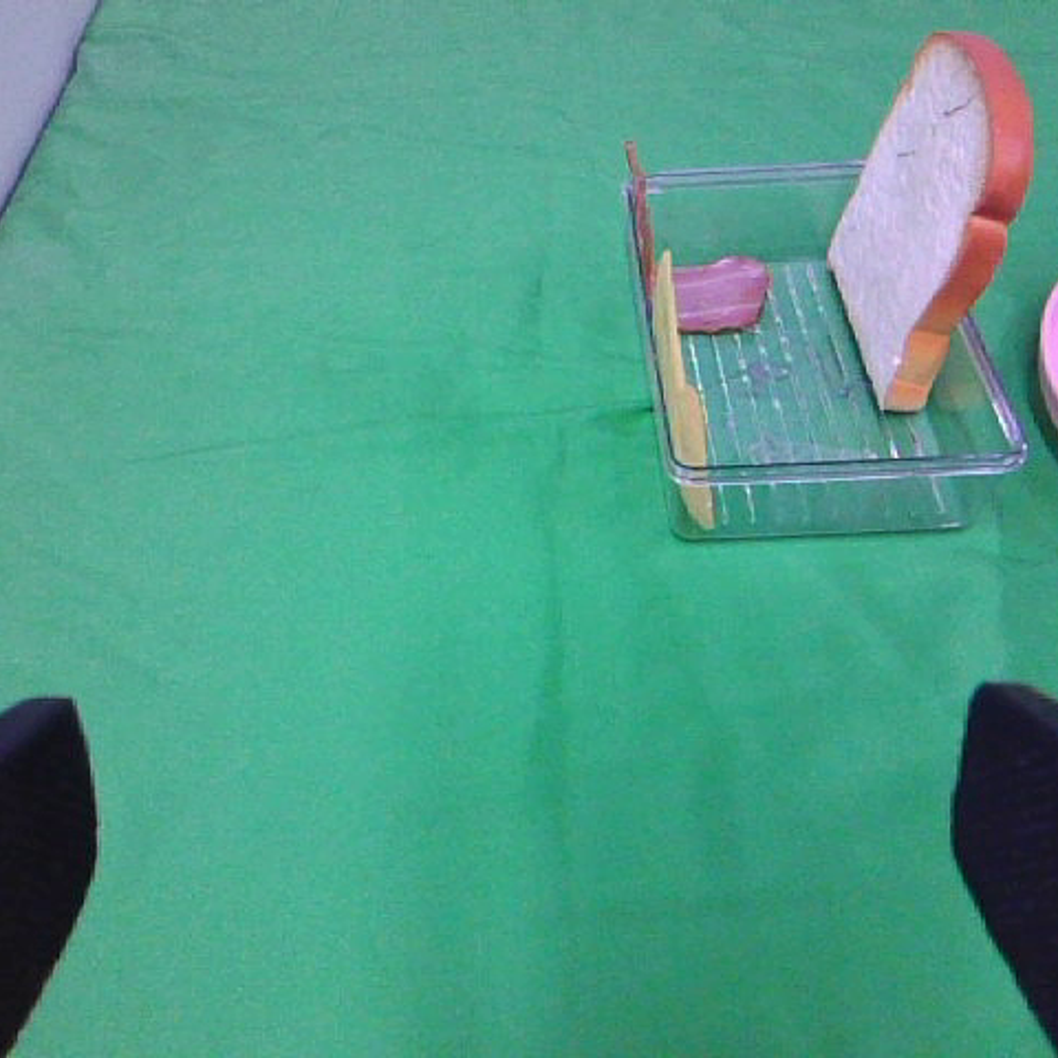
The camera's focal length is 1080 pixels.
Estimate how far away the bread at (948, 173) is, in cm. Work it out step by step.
Real size ≈ 13.5 cm
Edges: (866, 364), (1002, 51)
Apparent size = sqrt((1002 - 866)^2 + (364 - 51)^2) = 341 px
Depth = focal length * real size / apparent size = 1080 * 13.5 / 341 = 42.8 cm
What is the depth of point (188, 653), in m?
0.413
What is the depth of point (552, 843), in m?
0.362
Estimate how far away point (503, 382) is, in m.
0.500
